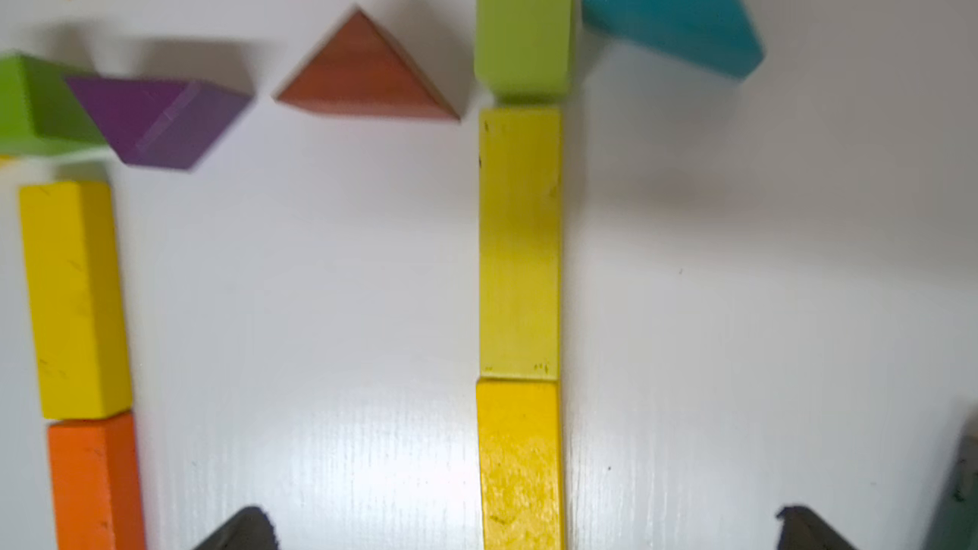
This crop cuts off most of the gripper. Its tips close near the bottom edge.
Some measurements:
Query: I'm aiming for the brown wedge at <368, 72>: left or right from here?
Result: left
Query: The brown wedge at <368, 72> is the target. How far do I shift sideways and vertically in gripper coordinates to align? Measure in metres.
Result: 0.052 left; 0.061 up
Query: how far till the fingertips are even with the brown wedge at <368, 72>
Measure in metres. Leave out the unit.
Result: 0.117
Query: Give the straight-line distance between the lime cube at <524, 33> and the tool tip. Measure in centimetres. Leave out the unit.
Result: 13.7
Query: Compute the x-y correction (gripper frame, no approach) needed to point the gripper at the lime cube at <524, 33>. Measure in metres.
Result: 0.001 right; 0.073 up
